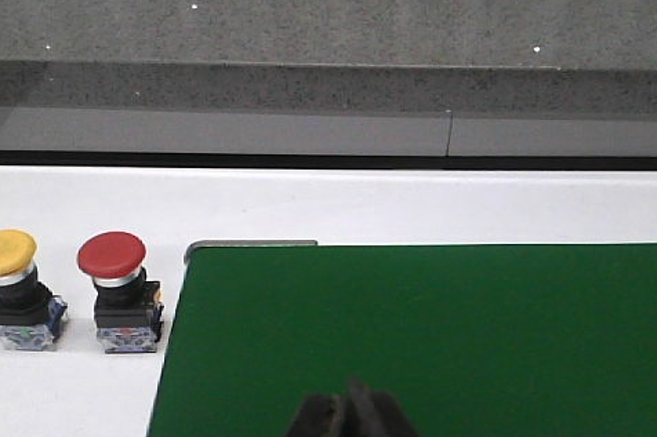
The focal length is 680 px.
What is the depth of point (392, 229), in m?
0.53
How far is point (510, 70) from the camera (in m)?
0.53
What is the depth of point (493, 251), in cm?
40.6
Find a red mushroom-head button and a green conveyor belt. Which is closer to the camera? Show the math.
Red mushroom-head button: pixel (112, 254), depth ≈ 39.5 cm
Green conveyor belt: pixel (596, 350), depth ≈ 34.8 cm
Compare the depths: 34.8 < 39.5
Closer to the camera: green conveyor belt
